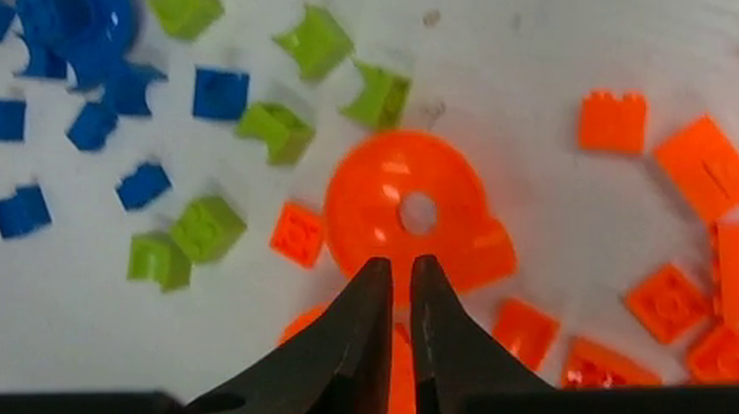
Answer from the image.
[request] Mirror the photo across its vertical centre line. From the small blue brick at (218, 90), which way is the orange brick at (667, 302) now, left or right?
[reply] Left.
[request] If someone at the camera is told to take the rightmost of the two, which do they pick, the small blue brick at (218, 90) or the orange brick at (667, 302)?
[reply] The orange brick.
